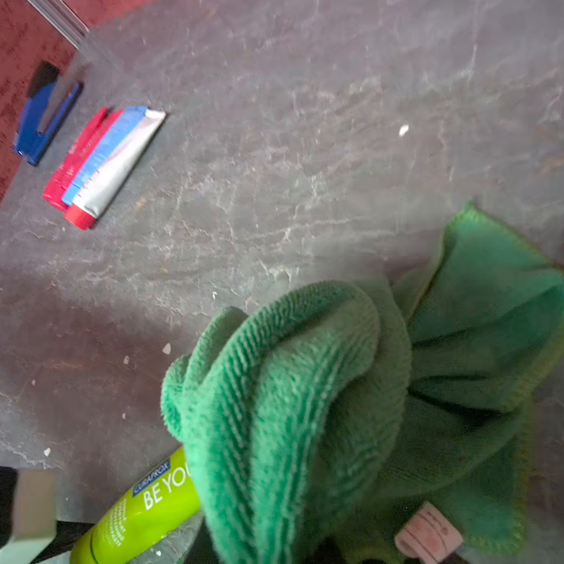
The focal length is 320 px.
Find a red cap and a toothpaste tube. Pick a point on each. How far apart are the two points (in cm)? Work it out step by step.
Red cap: at (82, 220), depth ≈ 37.2 cm
Toothpaste tube: at (101, 177), depth ≈ 37.3 cm
Offset in the image plane ≈ 5.2 cm
Depth offset = 37.3 − 37.2 = 0.1 cm
Total distance = √(offset in the image plane² + depth offset²) = √(5.2² + 0.1²) = 5.2 cm
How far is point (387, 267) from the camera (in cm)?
20.2
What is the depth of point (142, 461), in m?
0.24
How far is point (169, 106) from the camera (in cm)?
39.7
